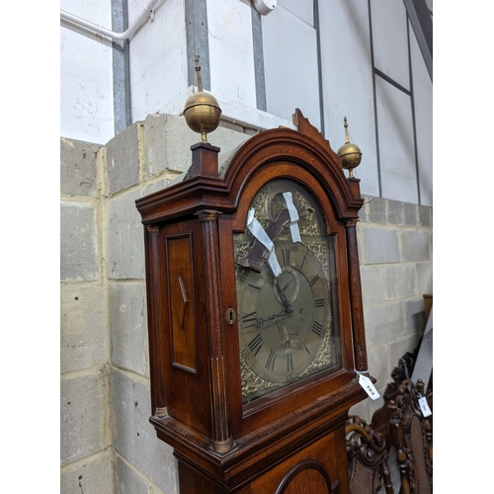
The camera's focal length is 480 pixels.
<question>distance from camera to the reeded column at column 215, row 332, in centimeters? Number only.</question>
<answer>85.1</answer>
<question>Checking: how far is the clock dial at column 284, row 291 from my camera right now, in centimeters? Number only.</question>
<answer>99.0</answer>
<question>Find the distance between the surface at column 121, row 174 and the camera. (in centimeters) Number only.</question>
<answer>127.5</answer>
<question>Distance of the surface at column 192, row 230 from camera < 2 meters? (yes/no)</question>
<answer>Yes</answer>
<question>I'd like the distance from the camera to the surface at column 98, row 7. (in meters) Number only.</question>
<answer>1.412</answer>
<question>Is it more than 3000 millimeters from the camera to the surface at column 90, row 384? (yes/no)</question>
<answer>No</answer>
